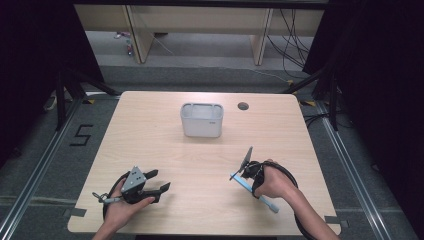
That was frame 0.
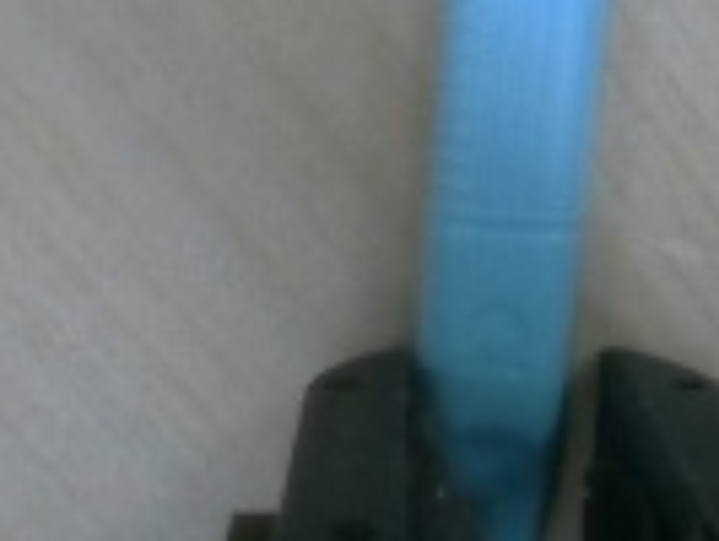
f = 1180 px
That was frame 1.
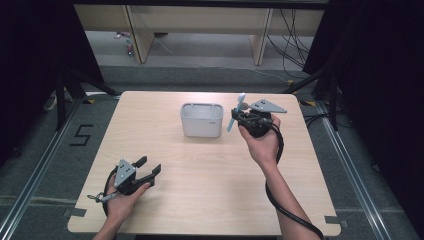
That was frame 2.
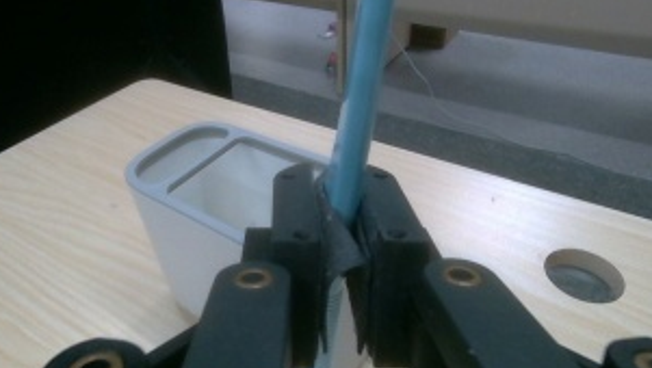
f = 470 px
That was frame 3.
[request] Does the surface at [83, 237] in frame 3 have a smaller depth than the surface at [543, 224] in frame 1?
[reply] No.
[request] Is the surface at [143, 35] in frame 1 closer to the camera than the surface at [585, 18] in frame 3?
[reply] Yes.
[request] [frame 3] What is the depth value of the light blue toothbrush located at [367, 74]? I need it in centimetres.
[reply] 8.0 centimetres.
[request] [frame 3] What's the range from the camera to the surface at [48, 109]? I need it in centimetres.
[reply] 101.2 centimetres.
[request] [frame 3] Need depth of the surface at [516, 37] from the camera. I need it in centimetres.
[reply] 146.1 centimetres.
